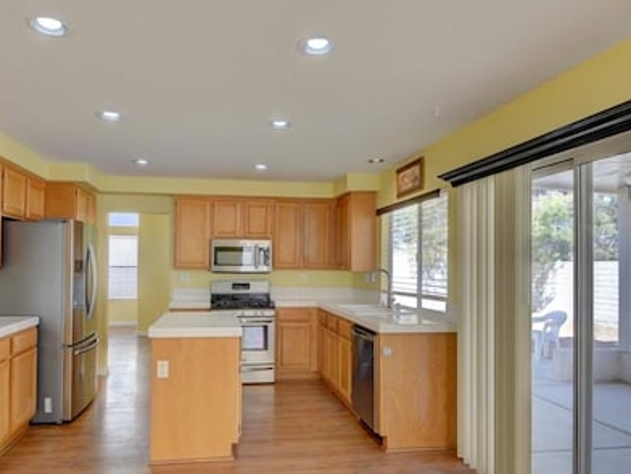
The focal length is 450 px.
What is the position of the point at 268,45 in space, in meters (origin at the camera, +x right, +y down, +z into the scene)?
(-0.23, -0.89, 2.12)

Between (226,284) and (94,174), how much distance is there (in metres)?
2.12

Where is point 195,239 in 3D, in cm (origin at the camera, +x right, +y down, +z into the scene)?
(-155, 3, 559)

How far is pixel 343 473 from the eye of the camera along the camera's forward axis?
309cm

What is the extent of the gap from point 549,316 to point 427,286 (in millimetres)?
1554

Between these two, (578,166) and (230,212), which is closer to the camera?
(578,166)

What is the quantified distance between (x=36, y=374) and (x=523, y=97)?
13.9ft

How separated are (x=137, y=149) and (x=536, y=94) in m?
3.16

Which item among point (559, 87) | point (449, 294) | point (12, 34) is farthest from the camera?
point (449, 294)

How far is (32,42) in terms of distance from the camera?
78.6 inches

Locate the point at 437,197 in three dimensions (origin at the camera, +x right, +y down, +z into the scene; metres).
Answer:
(1.05, -0.34, 4.13)

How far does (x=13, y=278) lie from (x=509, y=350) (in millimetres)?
3877

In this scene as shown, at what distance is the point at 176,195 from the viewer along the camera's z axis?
5503mm

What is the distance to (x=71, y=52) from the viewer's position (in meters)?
2.11

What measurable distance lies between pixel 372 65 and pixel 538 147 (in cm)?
106

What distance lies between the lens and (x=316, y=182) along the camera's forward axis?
594cm

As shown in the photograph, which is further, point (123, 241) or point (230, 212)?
point (123, 241)

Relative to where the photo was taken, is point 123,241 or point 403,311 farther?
point 123,241

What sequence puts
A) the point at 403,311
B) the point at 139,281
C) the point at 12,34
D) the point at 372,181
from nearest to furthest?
the point at 12,34
the point at 403,311
the point at 372,181
the point at 139,281

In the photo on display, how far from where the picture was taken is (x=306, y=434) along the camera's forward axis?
3.73 m

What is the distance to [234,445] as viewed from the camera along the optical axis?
3.41 m

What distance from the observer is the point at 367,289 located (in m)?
5.82

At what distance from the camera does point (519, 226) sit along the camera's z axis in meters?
2.88
